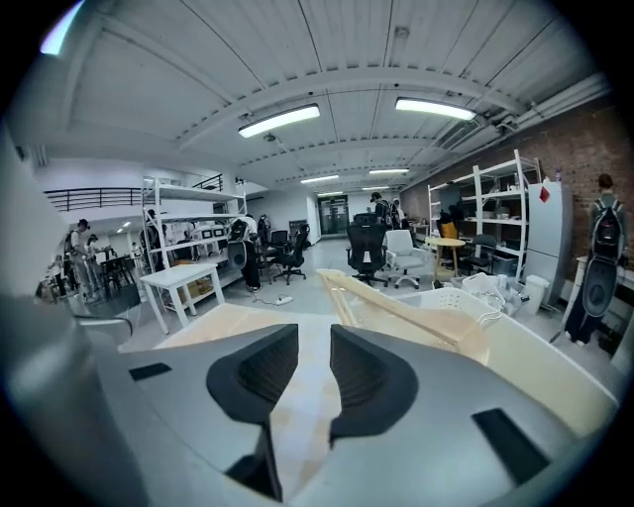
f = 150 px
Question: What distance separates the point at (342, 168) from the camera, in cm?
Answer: 474.0

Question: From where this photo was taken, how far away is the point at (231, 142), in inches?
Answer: 94.9

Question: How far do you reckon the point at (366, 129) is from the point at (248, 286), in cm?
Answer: 385.7

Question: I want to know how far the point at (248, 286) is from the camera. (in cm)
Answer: 257.2

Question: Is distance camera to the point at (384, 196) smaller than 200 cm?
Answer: No.

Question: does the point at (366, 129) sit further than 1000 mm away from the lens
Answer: Yes.

